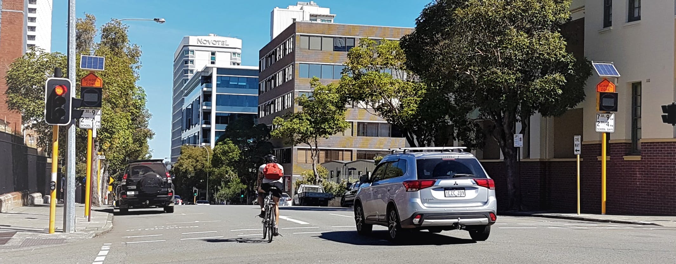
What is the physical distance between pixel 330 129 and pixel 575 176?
31.6 m

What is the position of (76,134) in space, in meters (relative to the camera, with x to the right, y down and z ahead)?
(-12.83, 0.11, 37.38)

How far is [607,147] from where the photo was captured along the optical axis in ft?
91.5

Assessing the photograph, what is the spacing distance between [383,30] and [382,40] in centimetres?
3491

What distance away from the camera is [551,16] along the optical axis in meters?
27.3

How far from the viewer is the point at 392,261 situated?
10953 mm

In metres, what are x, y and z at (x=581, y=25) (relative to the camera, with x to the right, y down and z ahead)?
(9.72, -4.27, 30.39)

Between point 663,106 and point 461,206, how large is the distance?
39.5 feet

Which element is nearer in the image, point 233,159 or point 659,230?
point 659,230

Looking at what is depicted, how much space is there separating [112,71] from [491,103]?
19022 millimetres

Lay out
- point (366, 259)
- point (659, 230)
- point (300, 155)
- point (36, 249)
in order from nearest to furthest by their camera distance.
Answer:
point (366, 259) → point (36, 249) → point (659, 230) → point (300, 155)

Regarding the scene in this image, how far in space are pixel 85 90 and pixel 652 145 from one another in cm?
1839

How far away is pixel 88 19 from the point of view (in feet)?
155

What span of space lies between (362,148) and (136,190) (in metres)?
50.3

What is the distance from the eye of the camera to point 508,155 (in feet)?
98.8

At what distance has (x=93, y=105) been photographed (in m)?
17.3

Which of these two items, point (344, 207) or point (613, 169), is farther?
point (344, 207)

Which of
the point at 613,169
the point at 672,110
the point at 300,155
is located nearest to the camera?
the point at 672,110

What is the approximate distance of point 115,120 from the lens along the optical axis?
3541 centimetres

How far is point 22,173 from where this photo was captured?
33844mm

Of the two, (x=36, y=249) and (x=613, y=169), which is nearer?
(x=36, y=249)

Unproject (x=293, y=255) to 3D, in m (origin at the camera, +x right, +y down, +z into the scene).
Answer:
(-0.70, 1.95, 11.98)

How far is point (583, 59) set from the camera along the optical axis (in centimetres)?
2817
